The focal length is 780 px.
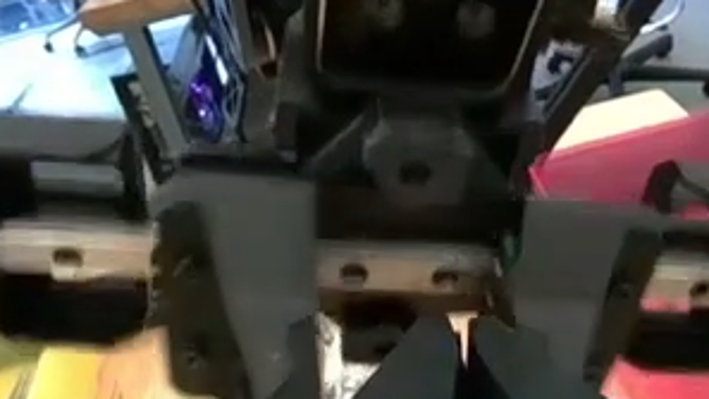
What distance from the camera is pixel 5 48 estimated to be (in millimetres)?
4375

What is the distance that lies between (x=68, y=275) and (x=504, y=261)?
96 mm

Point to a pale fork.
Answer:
[330, 361]

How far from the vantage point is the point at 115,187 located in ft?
0.554

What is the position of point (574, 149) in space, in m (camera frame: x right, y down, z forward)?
(0.169, -0.038, 0.587)

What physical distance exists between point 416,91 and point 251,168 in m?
0.038

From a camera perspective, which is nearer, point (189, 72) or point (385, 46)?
point (385, 46)

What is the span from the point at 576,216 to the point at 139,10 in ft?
5.878

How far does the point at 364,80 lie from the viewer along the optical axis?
0.529ft

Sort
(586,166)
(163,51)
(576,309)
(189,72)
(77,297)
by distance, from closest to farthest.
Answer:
(576,309), (77,297), (586,166), (163,51), (189,72)

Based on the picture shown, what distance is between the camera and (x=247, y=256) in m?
0.153

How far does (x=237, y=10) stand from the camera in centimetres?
26.5

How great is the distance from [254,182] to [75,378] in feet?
1.522

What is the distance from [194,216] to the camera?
15.4 centimetres

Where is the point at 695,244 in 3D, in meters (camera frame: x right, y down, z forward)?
(0.079, 0.010, 0.175)

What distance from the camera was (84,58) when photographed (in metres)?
4.290

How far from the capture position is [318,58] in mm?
161

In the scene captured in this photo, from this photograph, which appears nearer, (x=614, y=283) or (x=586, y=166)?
(x=614, y=283)
